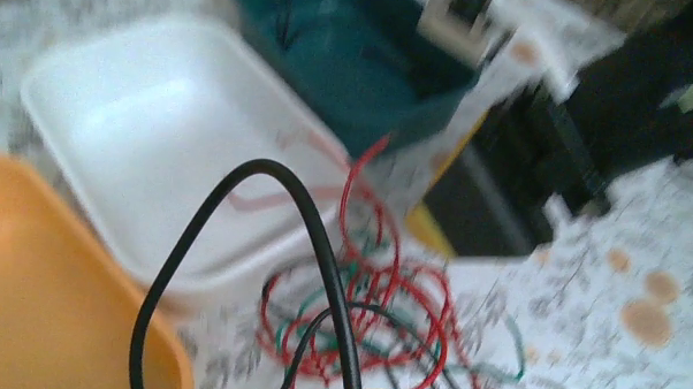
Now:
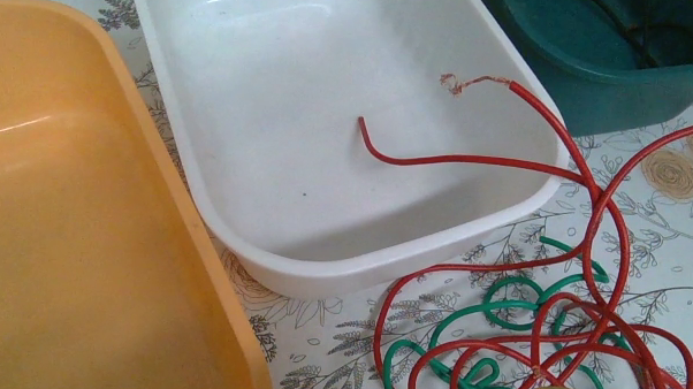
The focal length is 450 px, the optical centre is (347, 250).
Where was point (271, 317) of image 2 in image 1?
[189, 326]
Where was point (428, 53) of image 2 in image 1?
[265, 122]
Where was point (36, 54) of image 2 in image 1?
out of view
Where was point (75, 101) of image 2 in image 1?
[9, 211]
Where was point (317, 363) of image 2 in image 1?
[227, 347]
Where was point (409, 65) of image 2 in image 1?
[255, 131]
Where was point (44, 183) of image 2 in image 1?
out of view
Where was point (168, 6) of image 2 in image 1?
[65, 127]
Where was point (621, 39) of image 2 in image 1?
[405, 80]
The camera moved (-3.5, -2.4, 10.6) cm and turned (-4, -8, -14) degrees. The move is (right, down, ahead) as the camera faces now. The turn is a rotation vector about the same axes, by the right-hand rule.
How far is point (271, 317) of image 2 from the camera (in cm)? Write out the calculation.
Same point in image 1: (189, 326)
Lens distortion: small
Without the rotation = (189, 326) rotated by (4, 8, 14) degrees = (248, 261)
Disparity in y = 261 - 317 = -56 px
Pixels from centre = 261 - 250 = 11 px
Depth = (focal length * move down - pixels from centre * move ahead) / disparity = (450 * (-2.4) - 11 * 10.6) / (-56) = (-1080 - 116.6) / (-56) = -1196.6 / (-56) = 21.4 cm
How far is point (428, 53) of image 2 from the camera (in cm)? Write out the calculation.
Same point in image 1: (265, 122)
Lens distortion: small
Without the rotation = (265, 122) rotated by (4, 8, 14) degrees = (364, 80)
Disparity in x = 364 - 428 = -64 px
Pixels from centre = 364 - 347 = 17 px
Depth = (focal length * move right - pixels from centre * move ahead) / disparity = (450 * (-3.5) - 17 * 10.6) / (-64) = (-1575 - 180.2) / (-64) = -1755.2 / (-64) = 27.4 cm
